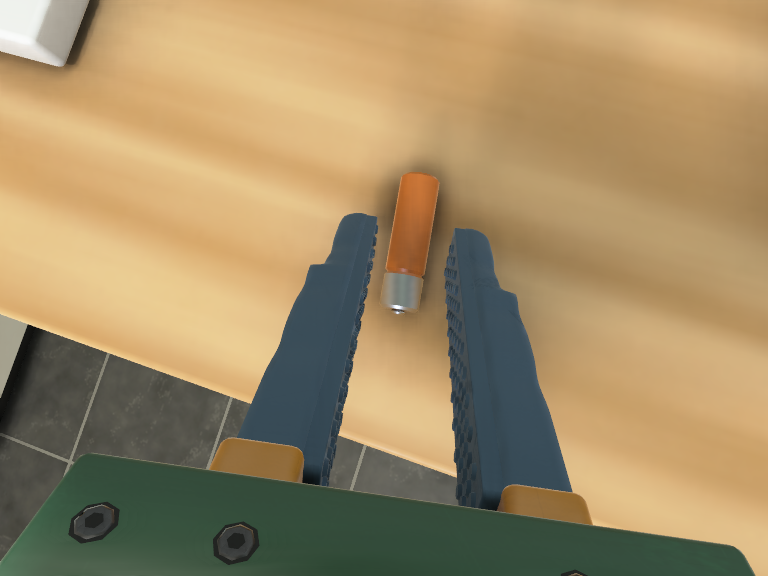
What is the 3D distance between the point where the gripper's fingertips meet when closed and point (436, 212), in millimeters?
32

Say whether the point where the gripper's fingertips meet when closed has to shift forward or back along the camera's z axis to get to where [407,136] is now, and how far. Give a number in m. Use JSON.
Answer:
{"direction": "forward", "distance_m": 0.031}

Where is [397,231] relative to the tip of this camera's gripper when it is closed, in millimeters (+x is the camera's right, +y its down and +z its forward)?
(-4, -6, 15)

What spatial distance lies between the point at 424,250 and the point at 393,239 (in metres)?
0.01

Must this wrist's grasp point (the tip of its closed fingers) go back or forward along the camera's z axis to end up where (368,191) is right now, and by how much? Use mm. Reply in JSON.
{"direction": "forward", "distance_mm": 30}

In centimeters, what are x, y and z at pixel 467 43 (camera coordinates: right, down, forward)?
(3.2, -9.5, 20.0)

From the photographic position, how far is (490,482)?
79 mm

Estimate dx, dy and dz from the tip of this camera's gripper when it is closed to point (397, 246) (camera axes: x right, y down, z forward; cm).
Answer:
(-0.4, -0.1, 1.3)

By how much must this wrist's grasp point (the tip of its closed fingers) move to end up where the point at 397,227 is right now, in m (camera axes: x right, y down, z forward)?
(-0.004, -0.007, 0.015)

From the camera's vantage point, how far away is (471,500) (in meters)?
0.08

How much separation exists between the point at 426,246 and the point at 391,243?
12 millimetres

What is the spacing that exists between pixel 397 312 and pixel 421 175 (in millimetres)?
49

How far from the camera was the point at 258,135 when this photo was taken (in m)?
0.21

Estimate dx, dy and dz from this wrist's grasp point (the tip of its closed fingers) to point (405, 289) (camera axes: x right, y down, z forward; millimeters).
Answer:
(-2, 14, 11)

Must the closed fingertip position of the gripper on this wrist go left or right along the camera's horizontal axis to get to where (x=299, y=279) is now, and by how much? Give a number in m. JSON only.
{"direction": "left", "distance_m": 0.041}

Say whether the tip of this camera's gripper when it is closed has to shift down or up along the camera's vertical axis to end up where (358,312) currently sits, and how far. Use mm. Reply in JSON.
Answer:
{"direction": "down", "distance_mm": 20}

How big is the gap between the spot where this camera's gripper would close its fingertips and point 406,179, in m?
0.03

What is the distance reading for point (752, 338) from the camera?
175 millimetres

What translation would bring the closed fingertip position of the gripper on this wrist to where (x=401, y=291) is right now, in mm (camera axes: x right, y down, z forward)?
(-3, 15, 10)

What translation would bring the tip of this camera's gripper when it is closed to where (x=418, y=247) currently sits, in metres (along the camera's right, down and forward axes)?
(0.003, 0.000, 0.012)
